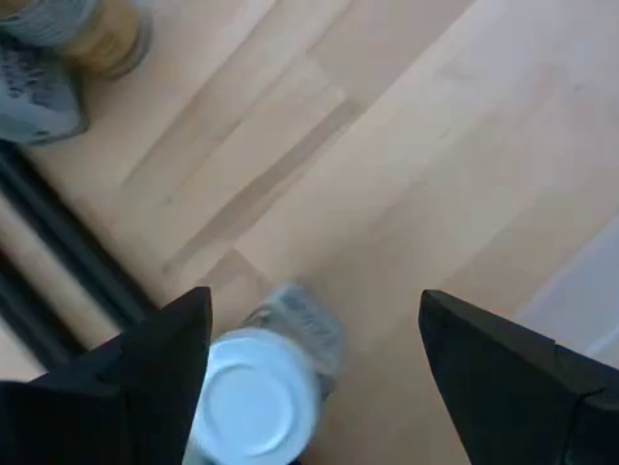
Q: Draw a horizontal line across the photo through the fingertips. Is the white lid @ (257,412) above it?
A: No.
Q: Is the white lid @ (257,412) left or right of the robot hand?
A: Confirmed: left.
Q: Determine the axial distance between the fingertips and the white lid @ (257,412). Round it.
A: 0.01 metres from the fingertips.
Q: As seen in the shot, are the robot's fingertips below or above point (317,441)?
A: In the shot, the robot's fingertips are above point (317,441).
